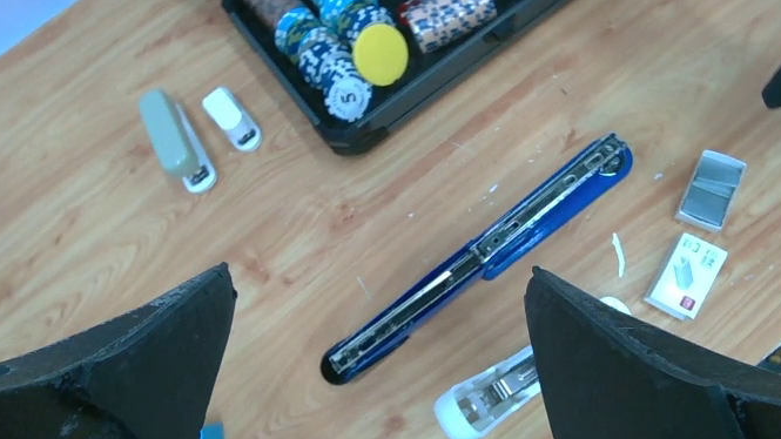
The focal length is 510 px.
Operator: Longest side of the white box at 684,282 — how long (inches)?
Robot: Approx. 2.3 inches
